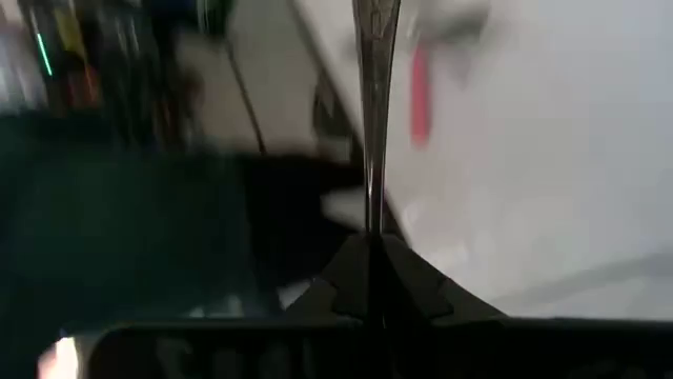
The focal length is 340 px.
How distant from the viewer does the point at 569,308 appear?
26.6 cm

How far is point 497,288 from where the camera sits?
12.31 inches

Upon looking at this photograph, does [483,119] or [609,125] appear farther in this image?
[483,119]

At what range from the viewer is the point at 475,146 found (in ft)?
1.06

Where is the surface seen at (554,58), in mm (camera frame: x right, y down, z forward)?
(166, -104, 263)

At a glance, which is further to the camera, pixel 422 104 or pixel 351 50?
pixel 351 50

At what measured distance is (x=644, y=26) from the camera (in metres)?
0.22

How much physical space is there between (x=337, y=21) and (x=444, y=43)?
17.9 centimetres

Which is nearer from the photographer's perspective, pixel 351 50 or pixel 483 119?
pixel 483 119

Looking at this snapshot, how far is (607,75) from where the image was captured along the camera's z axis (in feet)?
0.78

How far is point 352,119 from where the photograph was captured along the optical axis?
1.478 ft

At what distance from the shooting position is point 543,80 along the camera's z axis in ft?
0.89

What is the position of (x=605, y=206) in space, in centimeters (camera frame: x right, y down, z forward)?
(18.9, 1.0, 24.3)

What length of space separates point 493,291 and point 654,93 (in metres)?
0.19

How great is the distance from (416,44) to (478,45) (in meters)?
0.07

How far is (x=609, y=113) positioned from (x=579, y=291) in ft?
0.44

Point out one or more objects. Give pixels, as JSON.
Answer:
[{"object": "black fork", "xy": [373, 63]}]

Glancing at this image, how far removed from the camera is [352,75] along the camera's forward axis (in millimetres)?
444
